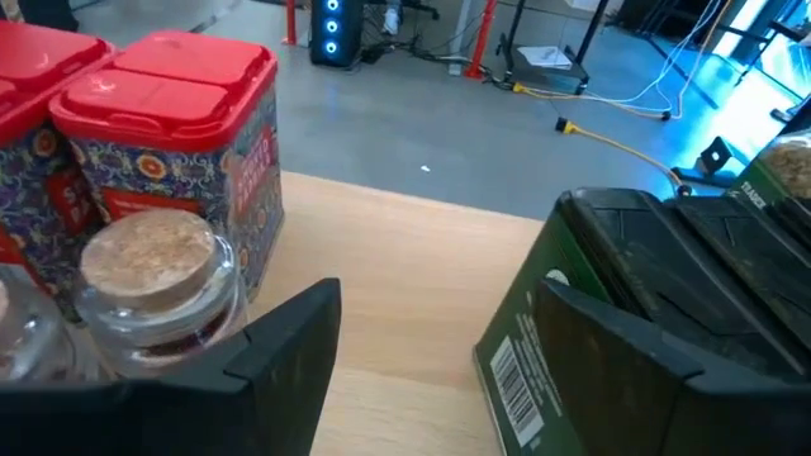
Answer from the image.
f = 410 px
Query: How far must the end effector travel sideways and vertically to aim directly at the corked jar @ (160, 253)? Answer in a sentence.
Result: Go 7.4cm left and 1.1cm up.
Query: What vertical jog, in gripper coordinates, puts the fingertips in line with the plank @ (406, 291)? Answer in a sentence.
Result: The up/down move of the end effector in its own frame that lines it up with the plank @ (406, 291) is 3.4cm down.
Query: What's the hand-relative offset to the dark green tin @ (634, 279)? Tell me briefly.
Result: 4.0cm right, 1.4cm up and 1.7cm back, relative to the hand.
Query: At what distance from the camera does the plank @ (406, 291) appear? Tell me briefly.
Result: 17.9cm or so.
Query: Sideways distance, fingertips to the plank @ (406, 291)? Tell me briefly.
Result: For the plank @ (406, 291): 0.9cm left.
